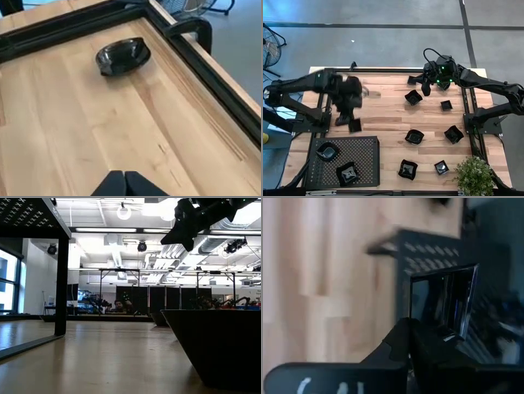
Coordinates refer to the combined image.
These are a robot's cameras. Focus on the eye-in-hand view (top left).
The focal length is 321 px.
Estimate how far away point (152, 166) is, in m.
0.408
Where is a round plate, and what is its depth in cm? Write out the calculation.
Position in the image: (123, 55)
Opposite edges: (97, 66), (148, 47)
Apparent span = √((148 − 97)² + (66 − 47)²) = 54 px
True span ≈ 8.9 cm
Distance = focal length × true span ÷ apparent span = 321 × 8.9 ÷ 54 = 52.9 cm
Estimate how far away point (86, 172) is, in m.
0.420
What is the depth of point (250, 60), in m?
1.802
